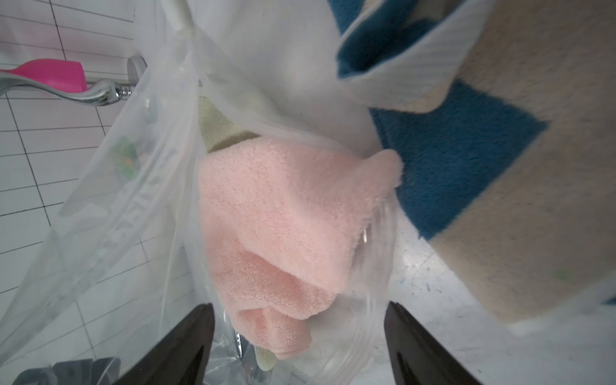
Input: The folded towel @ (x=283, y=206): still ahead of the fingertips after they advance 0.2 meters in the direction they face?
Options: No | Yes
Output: No
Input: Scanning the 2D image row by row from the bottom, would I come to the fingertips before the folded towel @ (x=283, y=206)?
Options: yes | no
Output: yes
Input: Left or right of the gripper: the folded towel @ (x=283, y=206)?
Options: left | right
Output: left
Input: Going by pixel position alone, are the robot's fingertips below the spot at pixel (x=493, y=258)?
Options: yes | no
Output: yes
